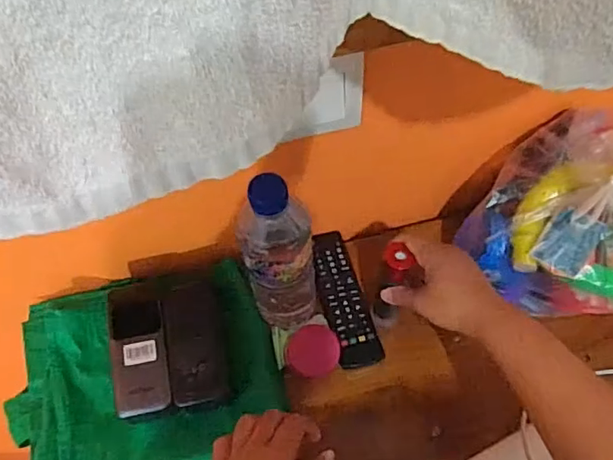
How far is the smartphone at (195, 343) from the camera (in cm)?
54.9
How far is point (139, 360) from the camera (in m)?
0.54
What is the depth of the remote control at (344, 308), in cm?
60.5
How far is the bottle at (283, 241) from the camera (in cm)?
51.1
